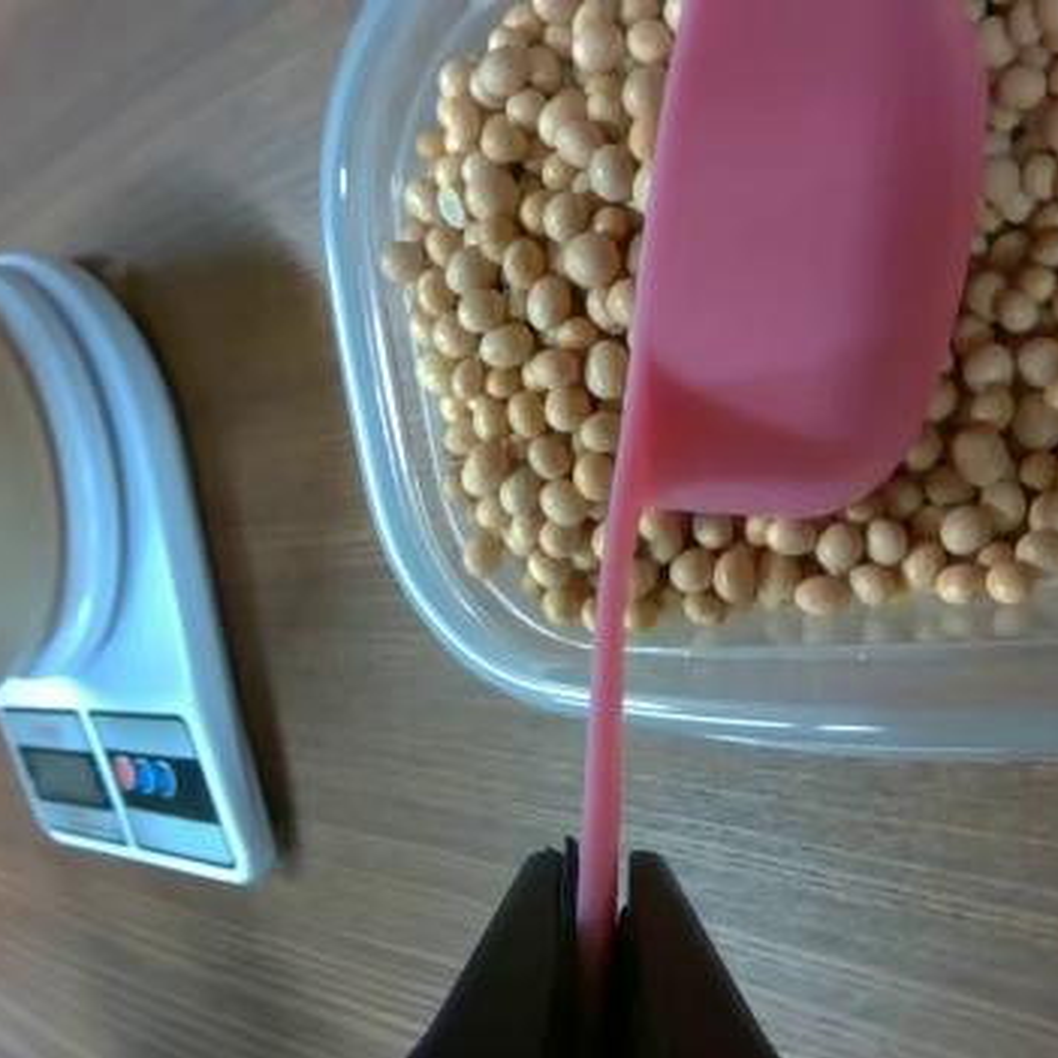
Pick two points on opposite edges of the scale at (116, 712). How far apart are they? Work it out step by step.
Actual size ~ 21.4 cm
Edges: (15, 256), (154, 864)
Size in pixels = sqrt((154 - 15)**2 + (864 - 256)**2) = 624 px
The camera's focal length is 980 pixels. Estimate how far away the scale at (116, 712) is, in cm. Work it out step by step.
Depth = focal length * actual size / size in pixels = 980 * 21.4 / 624 = 33.6 cm
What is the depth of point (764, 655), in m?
0.134
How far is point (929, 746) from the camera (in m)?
0.119
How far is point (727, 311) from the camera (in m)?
0.103
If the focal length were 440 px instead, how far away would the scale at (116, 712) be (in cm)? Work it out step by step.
Depth = focal length * actual size / size in pixels = 440 * 21.4 / 624 = 15.1 cm
